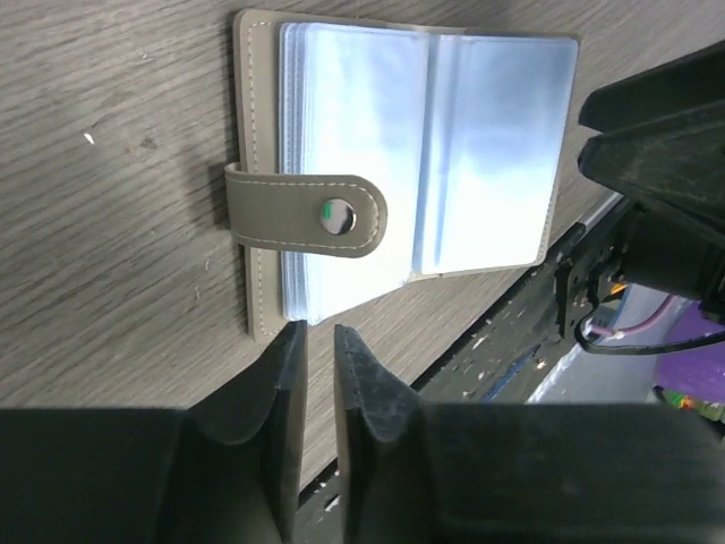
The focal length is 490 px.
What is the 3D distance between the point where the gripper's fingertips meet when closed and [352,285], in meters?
0.038

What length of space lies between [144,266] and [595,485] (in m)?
0.129

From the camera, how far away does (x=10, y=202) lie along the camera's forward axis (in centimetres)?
10.7

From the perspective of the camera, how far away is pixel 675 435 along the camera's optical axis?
35mm

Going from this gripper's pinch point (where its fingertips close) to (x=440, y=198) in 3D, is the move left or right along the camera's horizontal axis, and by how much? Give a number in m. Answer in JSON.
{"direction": "right", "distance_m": 0.045}

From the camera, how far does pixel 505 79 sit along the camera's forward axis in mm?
195

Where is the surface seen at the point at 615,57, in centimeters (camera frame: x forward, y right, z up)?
(31.3, 15.6, 13.3)

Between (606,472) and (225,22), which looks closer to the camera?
(606,472)

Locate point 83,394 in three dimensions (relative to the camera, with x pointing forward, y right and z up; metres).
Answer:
(0.133, -0.079, -0.035)

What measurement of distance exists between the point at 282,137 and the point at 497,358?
0.232m

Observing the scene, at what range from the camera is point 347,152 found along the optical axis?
0.530 ft

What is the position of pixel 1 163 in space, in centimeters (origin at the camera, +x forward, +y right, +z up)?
(10.3, -8.1, 2.4)

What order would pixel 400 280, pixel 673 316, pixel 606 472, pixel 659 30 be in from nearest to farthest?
pixel 606 472
pixel 400 280
pixel 659 30
pixel 673 316

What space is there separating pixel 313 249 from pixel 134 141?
0.181ft

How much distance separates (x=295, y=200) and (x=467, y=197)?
0.093m

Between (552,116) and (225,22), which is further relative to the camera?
(552,116)

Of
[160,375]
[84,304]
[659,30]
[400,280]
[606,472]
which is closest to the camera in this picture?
[606,472]

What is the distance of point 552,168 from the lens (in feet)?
0.735

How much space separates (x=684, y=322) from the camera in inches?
27.02

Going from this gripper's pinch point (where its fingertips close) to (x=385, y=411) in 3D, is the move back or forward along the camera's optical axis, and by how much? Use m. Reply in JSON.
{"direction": "back", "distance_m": 0.068}

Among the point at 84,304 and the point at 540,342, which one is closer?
the point at 84,304

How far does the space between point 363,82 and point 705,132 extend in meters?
0.098

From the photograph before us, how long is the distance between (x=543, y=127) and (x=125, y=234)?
0.172 m

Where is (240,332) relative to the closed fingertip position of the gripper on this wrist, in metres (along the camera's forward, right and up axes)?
(0.018, -0.028, -0.002)

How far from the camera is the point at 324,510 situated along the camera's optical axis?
9.30 inches

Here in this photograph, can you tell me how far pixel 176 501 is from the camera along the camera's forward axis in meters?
0.037

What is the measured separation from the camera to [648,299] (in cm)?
53.4
